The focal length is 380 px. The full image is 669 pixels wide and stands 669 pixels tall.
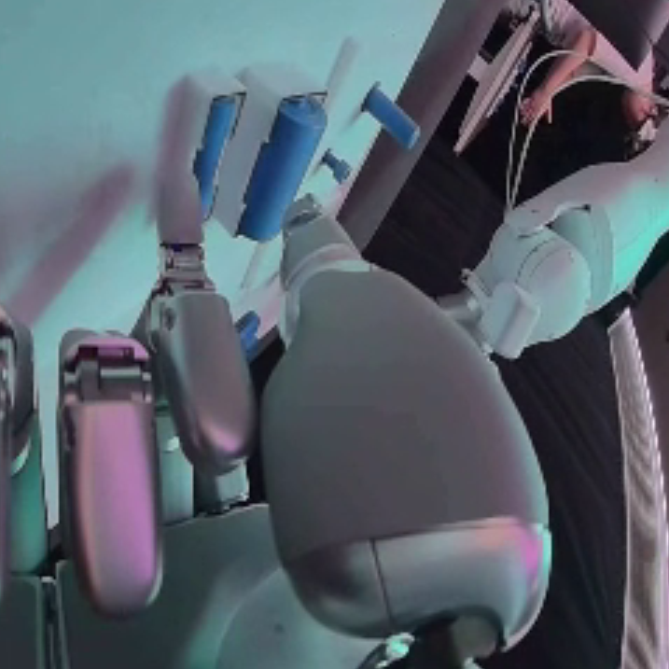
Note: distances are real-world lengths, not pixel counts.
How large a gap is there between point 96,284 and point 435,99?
509mm

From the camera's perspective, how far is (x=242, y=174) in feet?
0.50

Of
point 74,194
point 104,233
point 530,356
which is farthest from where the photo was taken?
point 530,356

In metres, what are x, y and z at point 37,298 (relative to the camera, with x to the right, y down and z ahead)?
(-0.106, -0.009, 0.107)

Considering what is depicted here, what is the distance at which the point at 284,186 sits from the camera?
0.530 ft

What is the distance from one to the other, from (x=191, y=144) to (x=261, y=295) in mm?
242

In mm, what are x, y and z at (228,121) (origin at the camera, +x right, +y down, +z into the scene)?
(-37, -61, 122)

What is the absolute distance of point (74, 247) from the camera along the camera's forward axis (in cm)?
11.0

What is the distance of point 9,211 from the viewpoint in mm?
77

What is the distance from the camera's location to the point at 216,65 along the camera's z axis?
0.384 feet

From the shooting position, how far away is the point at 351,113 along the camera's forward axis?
243mm

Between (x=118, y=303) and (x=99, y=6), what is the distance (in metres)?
0.12

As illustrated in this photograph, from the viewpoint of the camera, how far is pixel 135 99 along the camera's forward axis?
9.6 cm

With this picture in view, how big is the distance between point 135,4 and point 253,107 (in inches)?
2.40

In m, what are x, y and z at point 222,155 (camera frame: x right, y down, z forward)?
(-0.044, -0.059, 0.141)

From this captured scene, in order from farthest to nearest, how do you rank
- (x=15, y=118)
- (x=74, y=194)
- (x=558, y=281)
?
(x=558, y=281) > (x=74, y=194) > (x=15, y=118)

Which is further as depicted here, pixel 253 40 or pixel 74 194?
pixel 253 40

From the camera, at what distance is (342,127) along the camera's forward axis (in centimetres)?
24.5

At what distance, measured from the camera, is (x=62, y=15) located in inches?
2.33

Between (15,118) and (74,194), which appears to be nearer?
(15,118)

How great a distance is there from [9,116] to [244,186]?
0.10m

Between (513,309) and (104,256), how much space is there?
0.33 metres

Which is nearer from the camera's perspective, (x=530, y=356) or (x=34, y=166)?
(x=34, y=166)
